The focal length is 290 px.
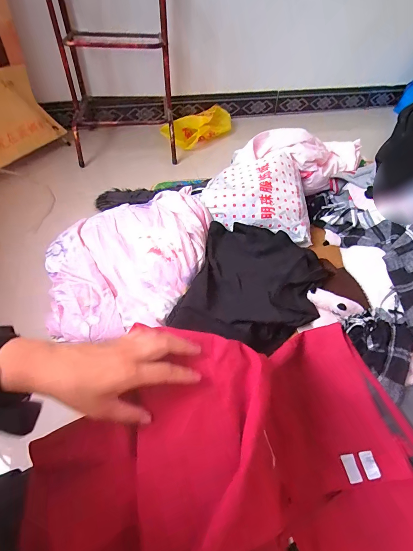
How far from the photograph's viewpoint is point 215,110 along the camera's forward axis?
131.3 cm

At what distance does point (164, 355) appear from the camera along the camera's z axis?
0.319m

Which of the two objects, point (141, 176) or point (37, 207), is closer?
point (37, 207)

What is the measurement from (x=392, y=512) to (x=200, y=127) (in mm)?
1311

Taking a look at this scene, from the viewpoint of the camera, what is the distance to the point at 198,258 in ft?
2.315

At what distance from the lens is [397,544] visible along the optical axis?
42.0 centimetres

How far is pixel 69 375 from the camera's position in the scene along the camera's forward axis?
27.4 cm

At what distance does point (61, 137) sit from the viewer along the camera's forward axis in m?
1.174

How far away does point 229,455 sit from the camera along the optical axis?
0.308 m

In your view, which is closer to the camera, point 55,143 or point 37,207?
point 37,207

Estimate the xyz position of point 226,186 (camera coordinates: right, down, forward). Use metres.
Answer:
(0.055, -0.249, 0.814)

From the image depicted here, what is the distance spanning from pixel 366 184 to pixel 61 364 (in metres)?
0.865

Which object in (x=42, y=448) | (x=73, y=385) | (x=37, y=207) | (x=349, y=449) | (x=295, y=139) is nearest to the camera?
(x=73, y=385)

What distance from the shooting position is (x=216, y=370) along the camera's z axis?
34.9 cm

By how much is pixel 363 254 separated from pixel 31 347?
0.721 meters

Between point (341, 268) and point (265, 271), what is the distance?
0.782ft

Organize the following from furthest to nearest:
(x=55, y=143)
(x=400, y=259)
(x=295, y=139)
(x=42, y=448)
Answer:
(x=55, y=143)
(x=295, y=139)
(x=400, y=259)
(x=42, y=448)

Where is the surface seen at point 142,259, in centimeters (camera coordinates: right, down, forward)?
(-14.7, -3.7, 66.6)

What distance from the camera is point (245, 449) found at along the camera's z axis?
1.040ft

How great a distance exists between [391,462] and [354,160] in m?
0.913

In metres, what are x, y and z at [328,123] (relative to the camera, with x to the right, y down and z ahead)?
(0.691, -0.863, 1.641)

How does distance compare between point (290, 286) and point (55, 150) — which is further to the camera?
point (55, 150)

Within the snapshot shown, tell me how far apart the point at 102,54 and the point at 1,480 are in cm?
115.4
